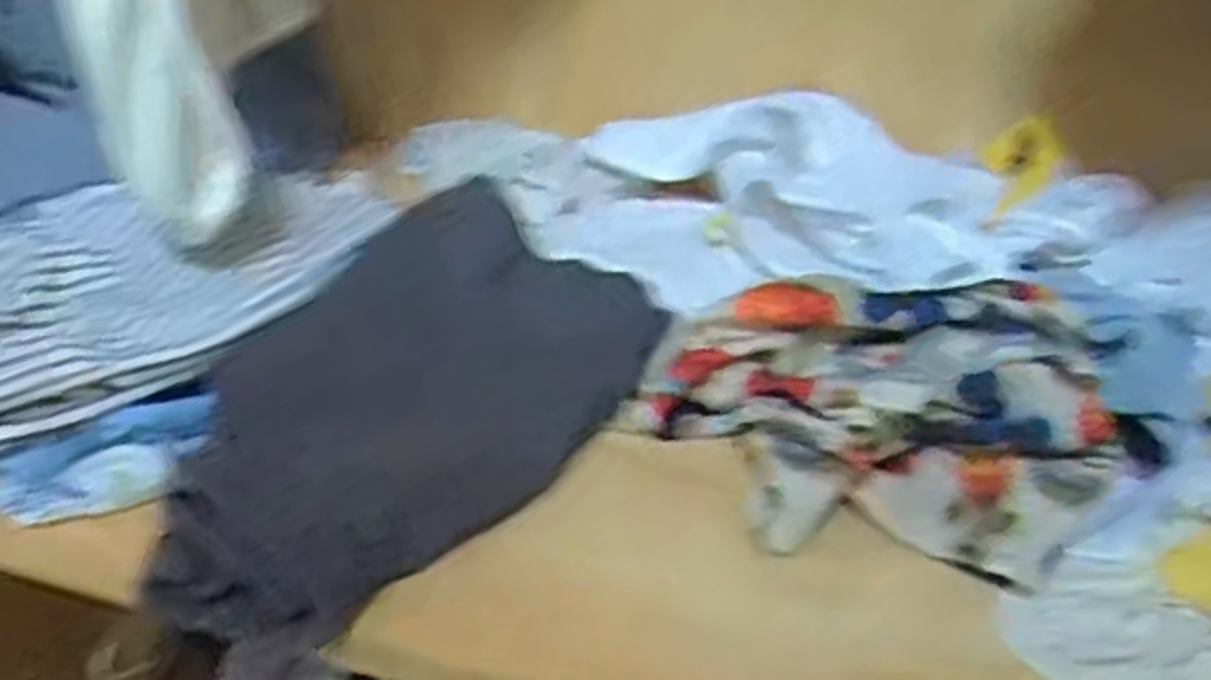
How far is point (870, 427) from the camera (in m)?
0.535
